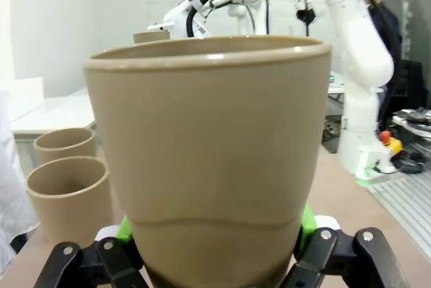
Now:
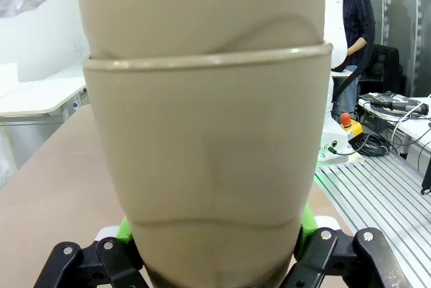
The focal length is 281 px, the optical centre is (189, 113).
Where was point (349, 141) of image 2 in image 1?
[390, 159]
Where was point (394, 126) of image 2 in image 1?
[430, 142]
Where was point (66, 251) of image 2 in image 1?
on the gripper
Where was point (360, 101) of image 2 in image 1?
[396, 118]
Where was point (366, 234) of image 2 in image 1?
on the gripper
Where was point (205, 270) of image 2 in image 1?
moved
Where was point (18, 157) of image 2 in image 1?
hidden
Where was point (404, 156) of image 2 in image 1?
out of view
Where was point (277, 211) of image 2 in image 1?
on the gripper
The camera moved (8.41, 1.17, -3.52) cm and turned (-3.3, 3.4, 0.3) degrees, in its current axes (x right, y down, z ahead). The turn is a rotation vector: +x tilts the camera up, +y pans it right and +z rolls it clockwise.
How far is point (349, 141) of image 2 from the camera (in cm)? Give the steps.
Same point in image 1: (390, 159)
Lens distortion: too large to triangulate
Depth by eye ≈ 89.2 cm
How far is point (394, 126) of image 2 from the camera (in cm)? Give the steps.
Same point in image 1: (430, 142)
Lens distortion: too large to triangulate
Depth by eye ≈ 83.7 cm
